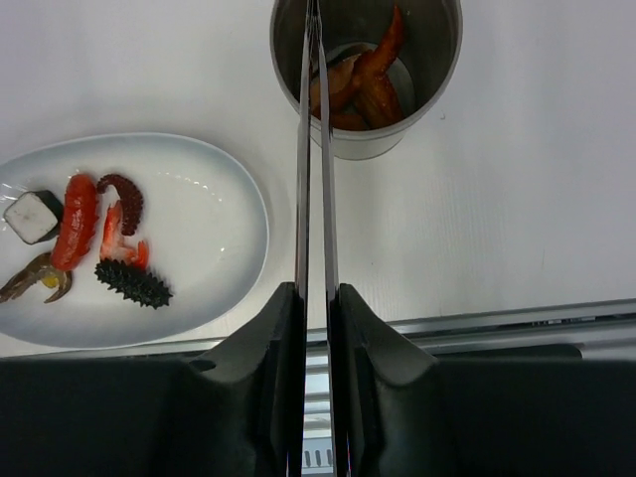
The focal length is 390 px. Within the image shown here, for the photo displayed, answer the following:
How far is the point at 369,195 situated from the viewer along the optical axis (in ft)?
1.21

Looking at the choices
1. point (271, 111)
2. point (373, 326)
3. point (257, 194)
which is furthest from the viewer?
point (271, 111)

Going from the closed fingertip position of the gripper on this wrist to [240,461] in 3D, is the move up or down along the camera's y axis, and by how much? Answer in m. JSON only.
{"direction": "down", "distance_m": 0.017}

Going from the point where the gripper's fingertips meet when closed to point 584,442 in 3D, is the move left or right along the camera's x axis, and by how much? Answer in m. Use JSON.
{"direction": "right", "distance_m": 0.022}

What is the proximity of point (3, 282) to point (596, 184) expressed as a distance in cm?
57.9

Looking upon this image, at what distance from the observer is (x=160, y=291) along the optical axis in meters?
0.37

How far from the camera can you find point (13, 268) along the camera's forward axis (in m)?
0.39

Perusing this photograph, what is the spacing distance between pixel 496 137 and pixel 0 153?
0.48m

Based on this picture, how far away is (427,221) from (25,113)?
1.334 ft

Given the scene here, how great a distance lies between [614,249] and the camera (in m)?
0.36

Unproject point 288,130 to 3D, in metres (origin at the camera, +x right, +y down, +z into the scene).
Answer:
(-0.031, -0.105, 0.364)

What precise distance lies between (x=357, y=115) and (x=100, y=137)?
0.23m

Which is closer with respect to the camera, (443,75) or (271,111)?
(443,75)

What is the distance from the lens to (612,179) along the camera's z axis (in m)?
0.35

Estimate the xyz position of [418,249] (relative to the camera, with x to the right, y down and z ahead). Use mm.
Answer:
(92, 7, 371)

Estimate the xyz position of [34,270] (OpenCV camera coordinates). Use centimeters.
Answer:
(-28.4, 2.8, 37.9)

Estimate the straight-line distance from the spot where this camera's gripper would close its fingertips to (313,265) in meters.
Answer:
0.23

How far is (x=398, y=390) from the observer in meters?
0.04

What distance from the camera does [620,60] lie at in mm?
341

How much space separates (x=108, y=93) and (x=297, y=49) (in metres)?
0.23

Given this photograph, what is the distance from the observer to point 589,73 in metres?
0.34

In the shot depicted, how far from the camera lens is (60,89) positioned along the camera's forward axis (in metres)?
0.37

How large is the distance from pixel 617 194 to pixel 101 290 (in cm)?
50.4

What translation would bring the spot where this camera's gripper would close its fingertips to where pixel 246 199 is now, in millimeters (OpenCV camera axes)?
(-67, -59, 206)

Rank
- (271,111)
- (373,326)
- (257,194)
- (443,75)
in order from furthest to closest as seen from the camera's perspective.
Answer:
(271,111), (257,194), (443,75), (373,326)

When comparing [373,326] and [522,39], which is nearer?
[373,326]

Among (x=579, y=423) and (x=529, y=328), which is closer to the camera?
(x=579, y=423)
